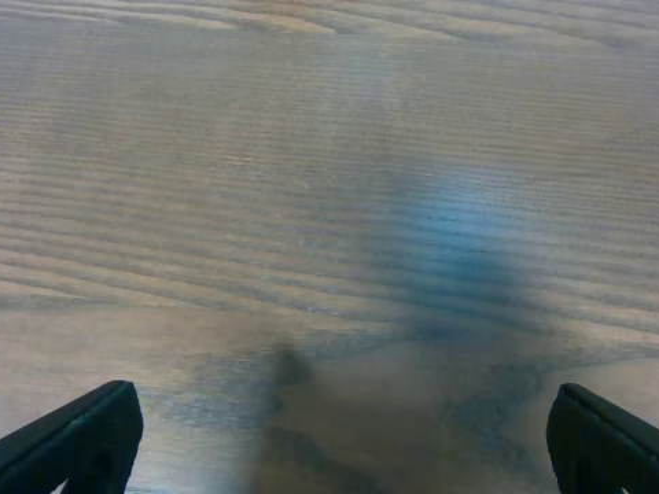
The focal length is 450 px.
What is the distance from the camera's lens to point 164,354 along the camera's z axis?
0.18 meters

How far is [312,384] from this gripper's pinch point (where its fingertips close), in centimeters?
8.2

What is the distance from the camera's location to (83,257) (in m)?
0.20

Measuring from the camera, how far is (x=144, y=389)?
0.577ft

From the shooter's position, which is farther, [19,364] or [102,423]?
[19,364]

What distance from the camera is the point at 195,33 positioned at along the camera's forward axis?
0.27 m

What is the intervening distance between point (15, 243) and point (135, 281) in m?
0.06

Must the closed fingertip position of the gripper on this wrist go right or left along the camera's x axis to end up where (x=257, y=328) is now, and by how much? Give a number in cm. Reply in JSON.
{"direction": "left", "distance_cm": 3.1}

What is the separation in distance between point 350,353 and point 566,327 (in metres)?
0.09

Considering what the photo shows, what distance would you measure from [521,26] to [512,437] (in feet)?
0.77

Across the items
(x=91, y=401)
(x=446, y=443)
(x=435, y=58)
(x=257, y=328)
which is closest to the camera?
(x=91, y=401)

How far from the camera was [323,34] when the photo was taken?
0.880 ft

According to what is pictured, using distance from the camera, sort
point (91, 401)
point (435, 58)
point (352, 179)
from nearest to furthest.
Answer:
point (91, 401) < point (352, 179) < point (435, 58)

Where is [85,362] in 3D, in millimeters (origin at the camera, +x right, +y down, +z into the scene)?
(-99, 47, 182)

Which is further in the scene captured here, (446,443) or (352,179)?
(352,179)

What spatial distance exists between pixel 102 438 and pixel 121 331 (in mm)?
113

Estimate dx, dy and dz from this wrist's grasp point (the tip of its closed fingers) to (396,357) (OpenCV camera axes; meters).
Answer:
(0.025, 0.010, 0.083)

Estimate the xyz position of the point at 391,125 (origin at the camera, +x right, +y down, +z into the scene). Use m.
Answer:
(0.033, -0.064, 0.233)

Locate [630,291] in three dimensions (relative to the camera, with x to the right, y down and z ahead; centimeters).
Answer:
(13.0, 1.9, 18.7)

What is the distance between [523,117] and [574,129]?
0.03 meters

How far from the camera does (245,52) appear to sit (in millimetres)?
263

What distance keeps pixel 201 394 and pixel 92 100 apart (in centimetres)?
17.7

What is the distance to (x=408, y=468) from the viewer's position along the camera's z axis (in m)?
0.16

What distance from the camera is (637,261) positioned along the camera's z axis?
7.63 inches

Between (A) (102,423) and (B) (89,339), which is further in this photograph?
(B) (89,339)

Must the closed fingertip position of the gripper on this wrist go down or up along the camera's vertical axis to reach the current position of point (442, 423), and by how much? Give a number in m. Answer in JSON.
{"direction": "down", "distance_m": 0.033}

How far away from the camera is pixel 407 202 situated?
0.21 meters
